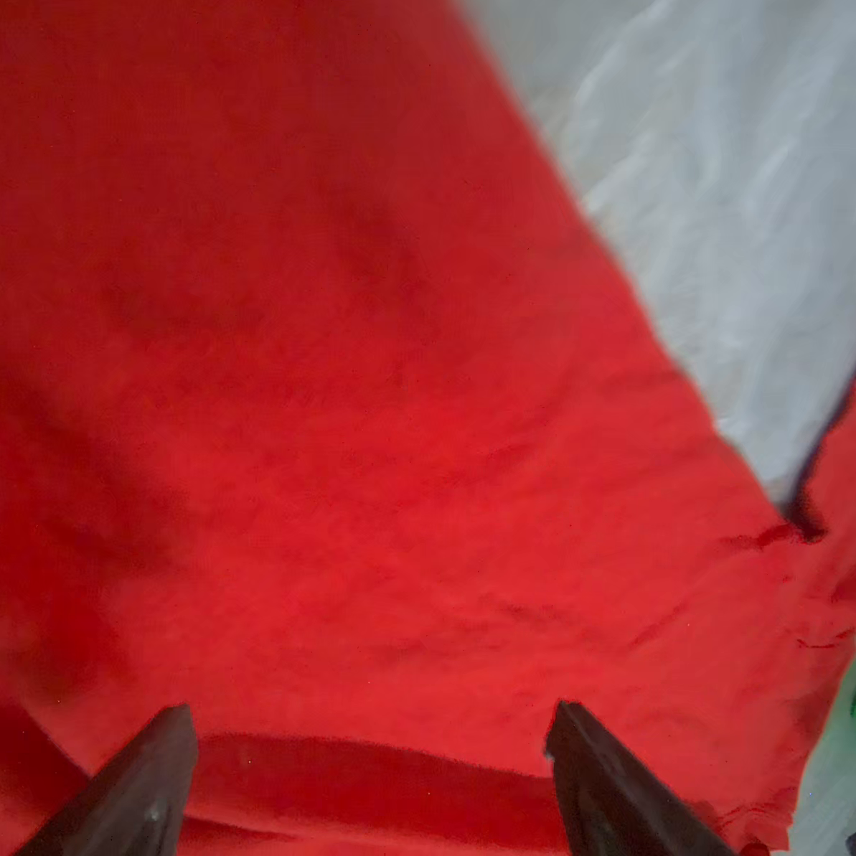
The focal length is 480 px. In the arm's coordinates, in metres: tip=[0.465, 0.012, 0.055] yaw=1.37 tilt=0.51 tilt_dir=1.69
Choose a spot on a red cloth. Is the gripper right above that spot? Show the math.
Red cloth: pixel (198, 394)
Where the gripper would land: (296, 599)
Offset right in the picture ≈ -0.020 m
Offset up in the picture ≈ 0.054 m
Picture right, in the arm's axes = (cos(yaw), sin(yaw)) = (cos(1.37), sin(1.37)) = (0.199, 0.980)
Picture up, in the arm's axes = (-sin(yaw), cos(yaw)) = (-0.980, 0.199)
Move = offset right × picture right + offset up × picture up = -0.020 × (0.199, 0.980) + 0.054 × (-0.980, 0.199) = (-0.057, -0.009) m
Goal = tip + move = (0.465, 0.012) + (-0.057, -0.009) = (0.408, 0.003) m
Distance to move = √((-0.057)² + (-0.009)²) = 0.058 m
Lined up (within 0.02 m)? 0.058 ≥ 0.02, so no
